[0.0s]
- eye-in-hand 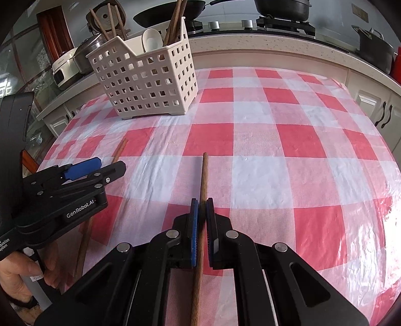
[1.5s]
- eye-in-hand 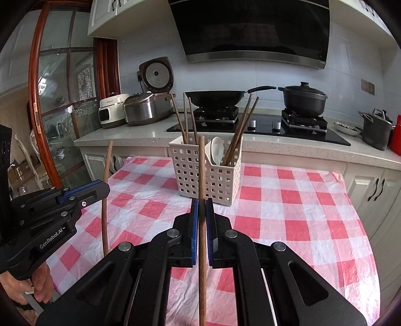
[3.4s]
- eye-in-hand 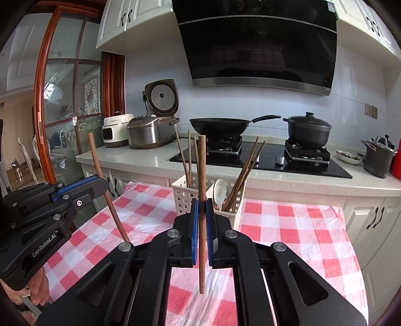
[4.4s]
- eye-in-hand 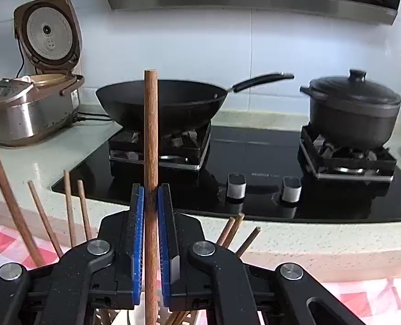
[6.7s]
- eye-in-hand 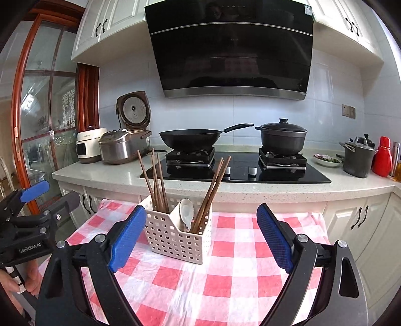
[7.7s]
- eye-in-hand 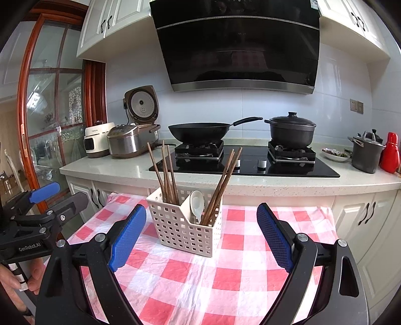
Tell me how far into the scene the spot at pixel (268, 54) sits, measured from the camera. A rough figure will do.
approx. 0.62 meters

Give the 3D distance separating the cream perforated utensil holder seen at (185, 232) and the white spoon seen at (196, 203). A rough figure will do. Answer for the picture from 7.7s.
approx. 0.07 meters

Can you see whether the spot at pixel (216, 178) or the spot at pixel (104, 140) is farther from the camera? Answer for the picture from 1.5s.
the spot at pixel (104, 140)

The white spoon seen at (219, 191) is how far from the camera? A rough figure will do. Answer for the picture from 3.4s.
approx. 0.36 meters

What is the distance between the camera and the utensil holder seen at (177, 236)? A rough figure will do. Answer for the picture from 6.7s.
approx. 0.29 meters

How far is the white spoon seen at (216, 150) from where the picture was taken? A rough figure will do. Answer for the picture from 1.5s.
approx. 0.37 meters

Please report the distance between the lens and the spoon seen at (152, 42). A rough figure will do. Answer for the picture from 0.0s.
approx. 0.19 meters

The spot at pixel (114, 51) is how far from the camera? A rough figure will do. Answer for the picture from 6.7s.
approx. 0.83 meters

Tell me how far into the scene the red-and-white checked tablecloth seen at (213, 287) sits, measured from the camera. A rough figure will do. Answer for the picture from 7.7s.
approx. 0.24 meters

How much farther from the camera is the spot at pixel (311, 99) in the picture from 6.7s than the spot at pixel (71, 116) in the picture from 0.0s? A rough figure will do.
0.25 meters

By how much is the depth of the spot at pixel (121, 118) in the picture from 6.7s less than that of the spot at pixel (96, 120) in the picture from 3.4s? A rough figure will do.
0.17 meters

